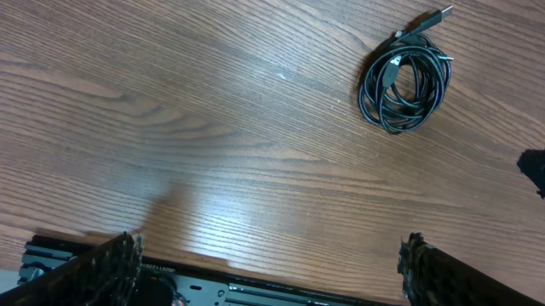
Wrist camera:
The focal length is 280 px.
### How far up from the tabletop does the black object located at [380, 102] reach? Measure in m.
0.034m

